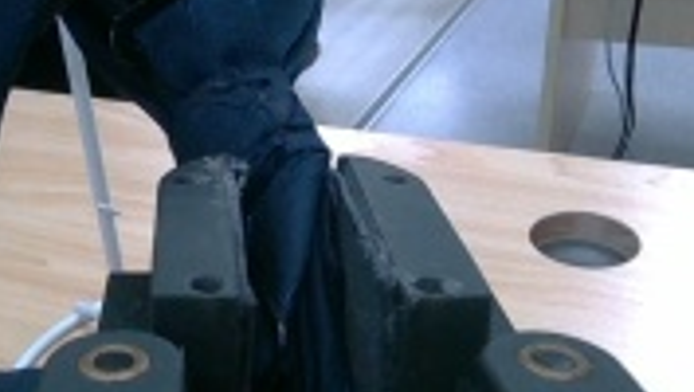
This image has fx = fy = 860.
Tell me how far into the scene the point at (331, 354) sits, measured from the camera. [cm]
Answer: About 9.5 centimetres.
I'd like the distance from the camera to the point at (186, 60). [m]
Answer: 0.121 metres.
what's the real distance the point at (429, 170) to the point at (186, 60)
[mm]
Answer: I'd say 378 millimetres.
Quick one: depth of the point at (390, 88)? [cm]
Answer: It's 215.2 centimetres away.
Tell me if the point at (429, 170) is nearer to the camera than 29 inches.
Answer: yes
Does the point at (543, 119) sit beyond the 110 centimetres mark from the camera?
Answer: yes
